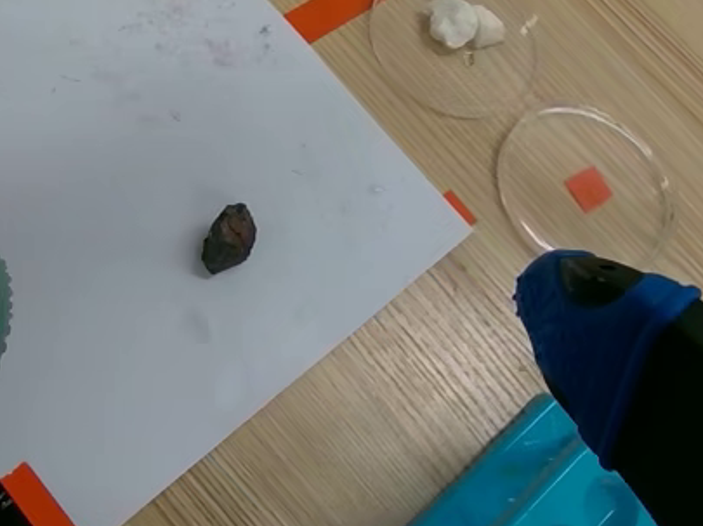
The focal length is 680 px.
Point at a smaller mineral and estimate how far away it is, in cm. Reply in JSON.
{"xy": [228, 243], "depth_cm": 26.4}
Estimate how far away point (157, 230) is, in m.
0.279
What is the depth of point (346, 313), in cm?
28.5
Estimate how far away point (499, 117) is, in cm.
33.8
